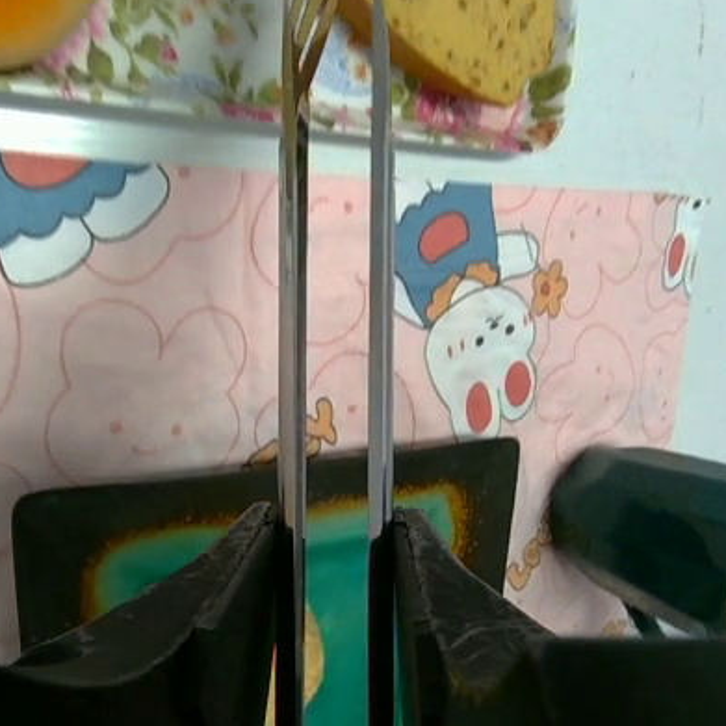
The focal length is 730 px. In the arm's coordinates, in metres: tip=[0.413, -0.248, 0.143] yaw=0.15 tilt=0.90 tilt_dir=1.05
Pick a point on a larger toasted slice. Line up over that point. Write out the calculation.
Larger toasted slice: at (470, 43)
Where the gripper would land: (125, 427)
Error right in the picture: about 0.121 m
Error up in the picture: about 0.130 m
Picture right, in the arm's axes = (cos(yaw), sin(yaw)) = (cos(0.15), sin(0.15)) = (0.989, 0.149)
Picture up, in the arm's axes = (-sin(yaw), cos(yaw)) = (-0.149, 0.989)
Move = error right * picture right + error up * picture up = 0.121 * (0.989, 0.149) + 0.130 * (-0.149, 0.989) = (0.100, 0.147) m
New position = tip + move = (0.413, -0.248) + (0.100, 0.147) = (0.513, -0.101) m
Distance to move = sqrt(0.100^2 + 0.147^2) = 0.178 m
Lined up before moving (within 0.02 m)? 0.178 >= 0.02, so no
